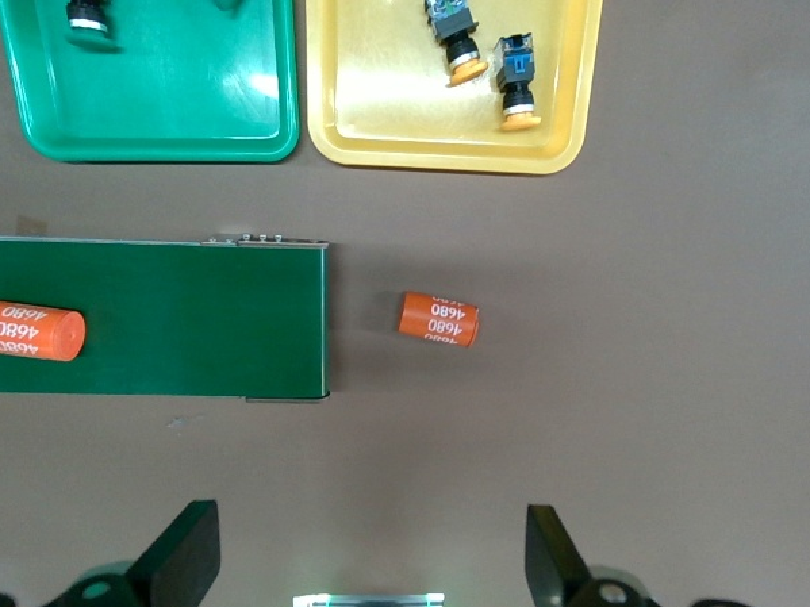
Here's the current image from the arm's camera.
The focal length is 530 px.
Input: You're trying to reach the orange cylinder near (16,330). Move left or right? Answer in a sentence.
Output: Relative to my fingers, the orange cylinder near (16,330) is on my left.
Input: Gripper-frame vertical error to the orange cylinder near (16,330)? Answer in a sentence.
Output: The up/down move of the end effector in its own frame that lines it up with the orange cylinder near (16,330) is 0.9 inches up.
